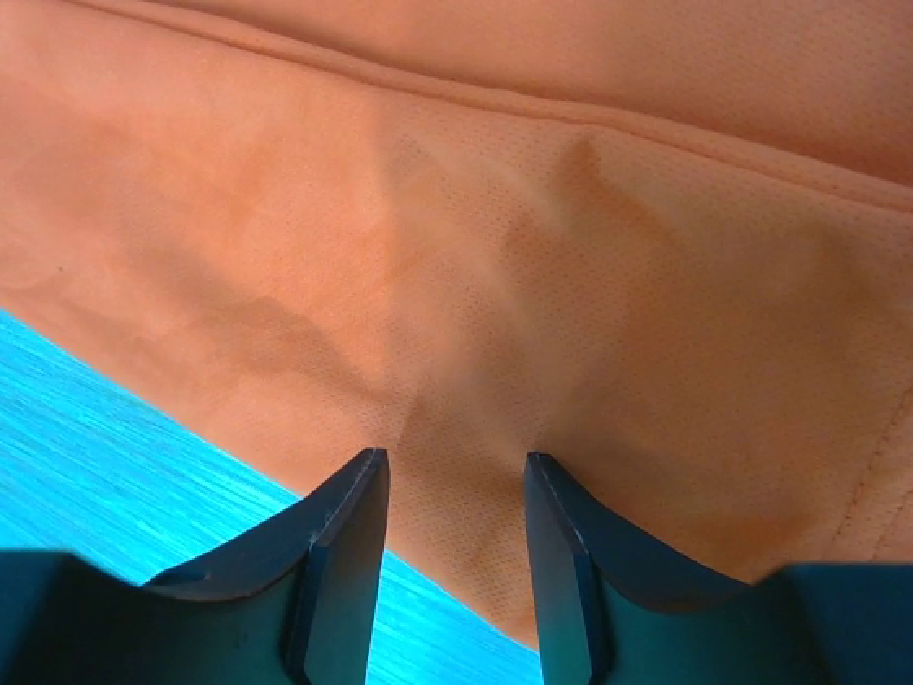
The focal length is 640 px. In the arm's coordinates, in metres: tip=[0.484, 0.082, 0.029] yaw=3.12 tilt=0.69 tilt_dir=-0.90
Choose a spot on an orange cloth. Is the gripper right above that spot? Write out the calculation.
Orange cloth: at (655, 243)
Going straight down, the gripper lands at: (469, 453)
Gap right in the image ≈ 0.039 m
Gap up in the image ≈ 0.053 m
Image right, in the arm's axes = (cos(yaw), sin(yaw)) = (cos(3.12), sin(3.12)) = (-1.000, 0.022)
Image up, in the arm's axes = (-sin(yaw), cos(yaw)) = (-0.022, -1.000)
Move = gap right × image right + gap up × image up = 0.039 × (-1.000, 0.022) + 0.053 × (-0.022, -1.000) = (-0.040, -0.052) m
New position = tip + move = (0.484, 0.082) + (-0.040, -0.052) = (0.444, 0.030) m
Distance to move = √((-0.040)² + (-0.052)²) = 0.066 m
Lined up (within 0.02 m)? 0.066 ≥ 0.02, so no
